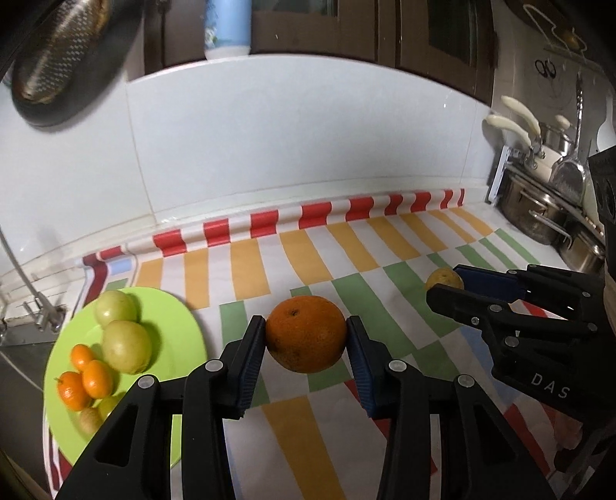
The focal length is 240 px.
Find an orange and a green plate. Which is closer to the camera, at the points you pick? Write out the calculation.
Orange: pixel (307, 327), depth ≈ 10.2 cm
Green plate: pixel (178, 348), depth ≈ 18.0 cm
Comparison: 10.2 < 18.0
Answer: orange
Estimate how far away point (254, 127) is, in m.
0.254
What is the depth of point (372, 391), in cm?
6.8
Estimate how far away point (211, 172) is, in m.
0.272
